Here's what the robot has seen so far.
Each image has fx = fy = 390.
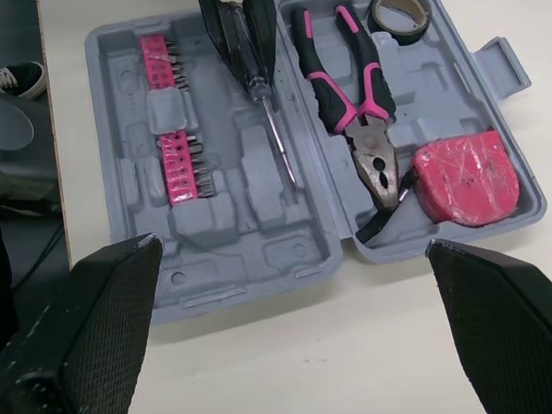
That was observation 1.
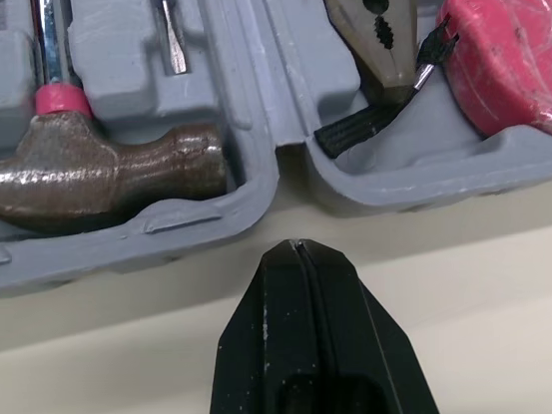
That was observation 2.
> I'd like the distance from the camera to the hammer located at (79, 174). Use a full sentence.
Relative to the camera, the hammer located at (79, 174) sits at a depth of 86 mm.
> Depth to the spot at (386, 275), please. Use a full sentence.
The spot at (386, 275) lies at roughly 102 mm from the camera.
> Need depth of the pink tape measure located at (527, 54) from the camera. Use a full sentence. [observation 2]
The camera is separated from the pink tape measure located at (527, 54) by 104 mm.
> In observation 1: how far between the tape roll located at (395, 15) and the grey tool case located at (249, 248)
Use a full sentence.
In the real scene, the tape roll located at (395, 15) and the grey tool case located at (249, 248) are separated by 195 mm, point to point.
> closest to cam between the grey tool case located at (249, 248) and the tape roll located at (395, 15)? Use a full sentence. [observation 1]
From the camera's viewpoint, the closer of the grey tool case located at (249, 248) and the tape roll located at (395, 15) is the grey tool case.
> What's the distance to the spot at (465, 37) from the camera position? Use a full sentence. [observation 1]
The camera sees the spot at (465, 37) at a depth of 290 mm.
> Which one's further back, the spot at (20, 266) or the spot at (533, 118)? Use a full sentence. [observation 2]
Comparing how far the spot at (20, 266) and the spot at (533, 118) are from the camera, the farther is the spot at (533, 118).
